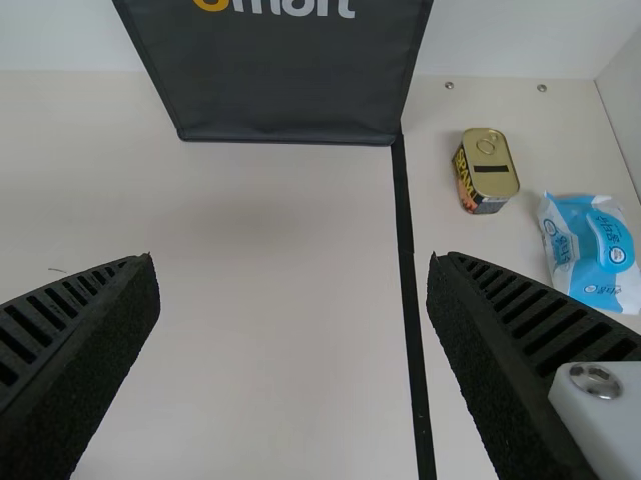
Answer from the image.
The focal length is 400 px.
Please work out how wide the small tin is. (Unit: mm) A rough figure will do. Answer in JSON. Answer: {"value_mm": 68}
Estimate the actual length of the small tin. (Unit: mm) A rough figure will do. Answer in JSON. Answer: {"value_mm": 108}
